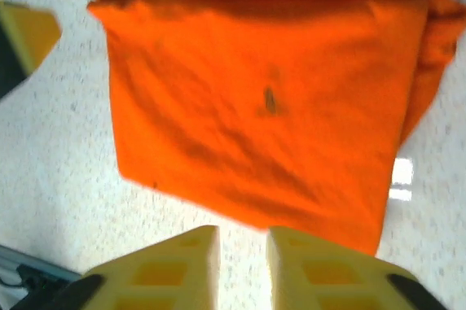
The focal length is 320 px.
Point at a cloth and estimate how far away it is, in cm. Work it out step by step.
Location: (272, 85)
Endpoints: (89, 11), (409, 132)
Span in pixels = sqrt((409 - 89)^2 + (132 - 11)^2) = 342 px
Real span: about 24.4 cm
Distance = focal length * real span / span in pixels = 320 * 24.4 / 342 = 22.8 cm
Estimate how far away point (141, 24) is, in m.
0.236
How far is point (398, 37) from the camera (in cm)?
17.1
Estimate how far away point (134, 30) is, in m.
0.245
